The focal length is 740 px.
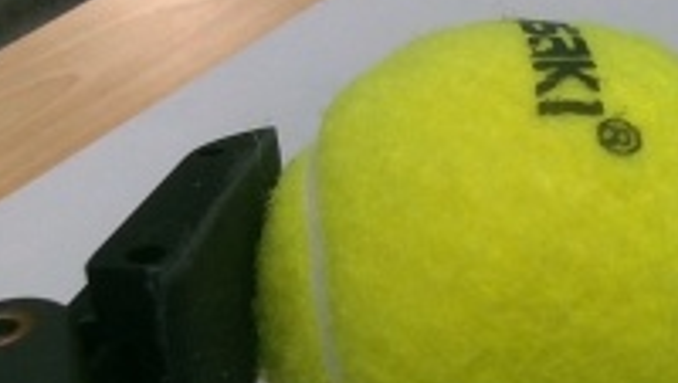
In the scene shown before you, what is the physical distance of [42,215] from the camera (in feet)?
1.067

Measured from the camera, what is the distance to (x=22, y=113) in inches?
15.24

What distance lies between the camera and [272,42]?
1.157 ft

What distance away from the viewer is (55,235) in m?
0.319

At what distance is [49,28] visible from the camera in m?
0.412

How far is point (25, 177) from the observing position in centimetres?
36.7

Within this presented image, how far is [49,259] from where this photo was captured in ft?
1.029

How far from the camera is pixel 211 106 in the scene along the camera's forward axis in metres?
0.339

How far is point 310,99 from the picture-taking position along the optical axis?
33.2 cm
